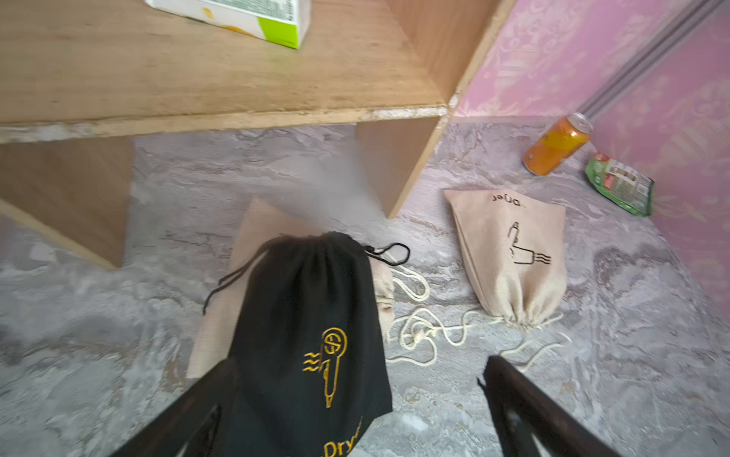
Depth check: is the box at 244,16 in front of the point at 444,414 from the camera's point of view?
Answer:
yes
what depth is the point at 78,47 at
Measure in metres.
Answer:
about 0.194 metres
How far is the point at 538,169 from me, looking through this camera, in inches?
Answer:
about 21.4 inches
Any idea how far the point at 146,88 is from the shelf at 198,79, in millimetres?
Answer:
about 36 millimetres
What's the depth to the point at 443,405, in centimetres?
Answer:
about 32.6 centimetres
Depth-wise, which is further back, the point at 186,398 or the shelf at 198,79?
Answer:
the shelf at 198,79
